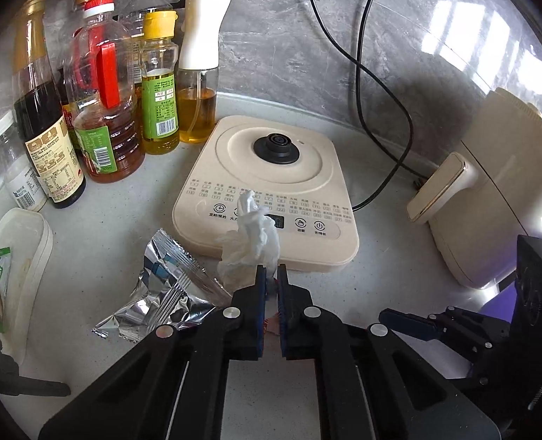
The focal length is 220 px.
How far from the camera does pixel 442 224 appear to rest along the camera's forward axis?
0.759 ft

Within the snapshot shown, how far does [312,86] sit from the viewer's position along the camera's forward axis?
0.265 metres

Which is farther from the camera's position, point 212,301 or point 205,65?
point 205,65

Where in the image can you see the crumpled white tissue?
(250,243)

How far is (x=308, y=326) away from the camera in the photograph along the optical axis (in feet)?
0.227

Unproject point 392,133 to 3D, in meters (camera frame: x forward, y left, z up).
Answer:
(0.297, -0.203, 0.142)

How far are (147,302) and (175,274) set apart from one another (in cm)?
2.9

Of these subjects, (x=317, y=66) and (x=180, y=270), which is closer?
(x=180, y=270)

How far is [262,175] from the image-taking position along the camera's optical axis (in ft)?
0.707

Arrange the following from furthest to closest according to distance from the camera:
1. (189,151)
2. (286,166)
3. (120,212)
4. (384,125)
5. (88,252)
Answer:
(384,125)
(189,151)
(286,166)
(120,212)
(88,252)

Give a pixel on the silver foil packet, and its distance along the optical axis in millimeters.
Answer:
(164, 290), 112 millimeters

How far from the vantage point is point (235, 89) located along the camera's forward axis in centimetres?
28.0

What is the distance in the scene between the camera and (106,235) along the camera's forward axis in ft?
0.535

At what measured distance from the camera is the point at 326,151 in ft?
0.893

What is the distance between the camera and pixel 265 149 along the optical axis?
237mm

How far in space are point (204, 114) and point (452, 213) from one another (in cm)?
35.7

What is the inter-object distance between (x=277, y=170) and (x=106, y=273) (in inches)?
7.75

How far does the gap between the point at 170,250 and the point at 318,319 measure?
10.5cm

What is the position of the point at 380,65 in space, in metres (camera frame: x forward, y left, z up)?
(0.217, -0.156, 0.217)
